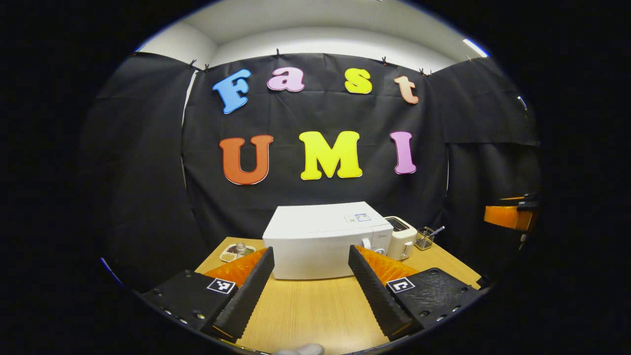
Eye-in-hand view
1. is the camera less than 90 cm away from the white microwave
Yep
